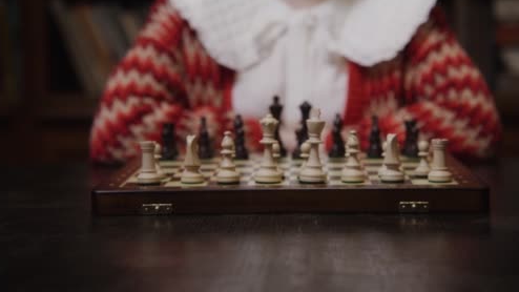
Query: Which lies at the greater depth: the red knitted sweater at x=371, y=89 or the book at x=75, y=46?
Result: The book.
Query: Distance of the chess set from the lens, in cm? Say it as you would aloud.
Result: One hundred thirty-five centimetres.
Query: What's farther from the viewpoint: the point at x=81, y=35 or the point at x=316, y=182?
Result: The point at x=81, y=35.
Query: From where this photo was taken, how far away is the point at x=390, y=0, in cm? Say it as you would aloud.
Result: One hundred seventy-eight centimetres.
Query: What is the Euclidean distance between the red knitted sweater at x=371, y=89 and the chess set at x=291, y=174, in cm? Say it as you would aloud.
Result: Forty-six centimetres.
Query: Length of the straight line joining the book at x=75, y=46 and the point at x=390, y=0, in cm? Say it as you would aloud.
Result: Eighty-three centimetres.
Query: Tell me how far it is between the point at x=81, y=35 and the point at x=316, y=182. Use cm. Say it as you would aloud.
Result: One hundred twenty-two centimetres.
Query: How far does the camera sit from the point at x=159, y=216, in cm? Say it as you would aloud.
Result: One hundred twenty-three centimetres.
